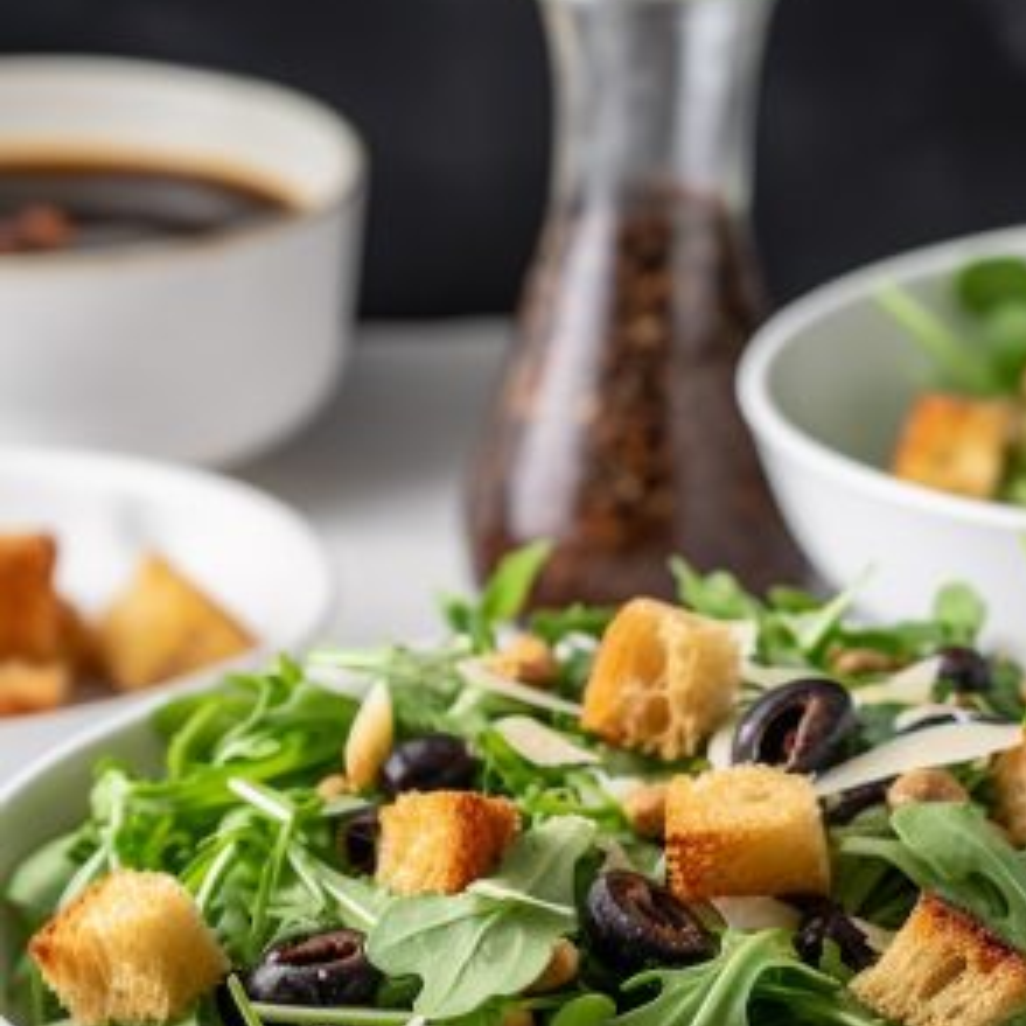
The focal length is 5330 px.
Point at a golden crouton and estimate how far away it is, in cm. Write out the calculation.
Pixel: (127, 954)
Endpoints: (36, 961), (218, 947)
Apparent size = sqrt((218 - 36)^2 + (961 - 947)^2) = 183 px
Real size ≈ 2.5 cm
Depth = focal length * real size / apparent size = 5330 * 2.5 / 183 = 72.8 cm
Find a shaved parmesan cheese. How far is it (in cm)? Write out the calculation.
Pixel: (922, 754)
Endpoints: (817, 782), (1020, 726)
Apparent size = sqrt((1020 - 817)^2 + (782 - 726)^2) = 211 px
Real size ≈ 3.0 cm
Depth = focal length * real size / apparent size = 5330 * 3.0 / 211 = 75.8 cm
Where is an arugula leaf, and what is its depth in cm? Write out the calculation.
Pixel: (488, 926)
Endpoints: (393, 975), (593, 838)
Apparent size = sqrt((593 - 393)^2 + (975 - 838)^2) = 242 px
Real size ≈ 3.3 cm
Depth = focal length * real size / apparent size = 5330 * 3.3 / 242 = 72.7 cm
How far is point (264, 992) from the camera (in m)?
0.73
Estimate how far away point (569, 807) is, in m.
0.75
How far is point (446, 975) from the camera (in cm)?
71.3
